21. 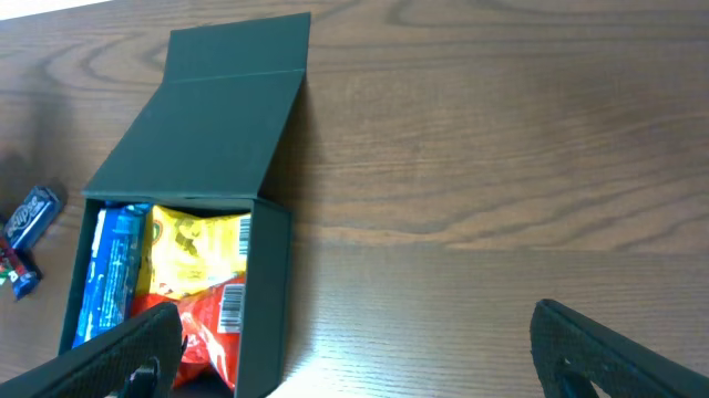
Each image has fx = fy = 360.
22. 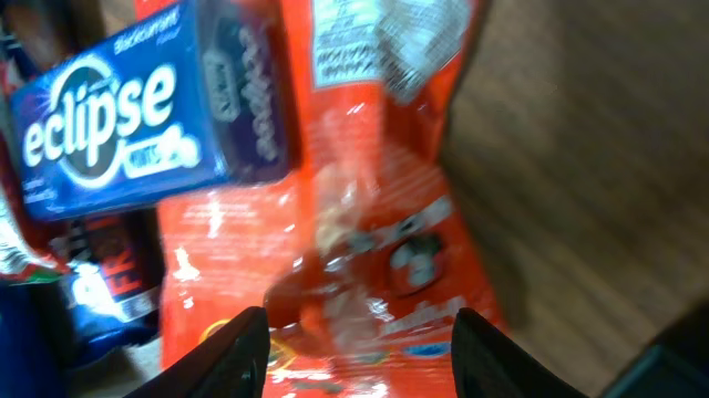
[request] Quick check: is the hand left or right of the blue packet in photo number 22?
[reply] right
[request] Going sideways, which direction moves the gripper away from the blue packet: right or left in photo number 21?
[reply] right
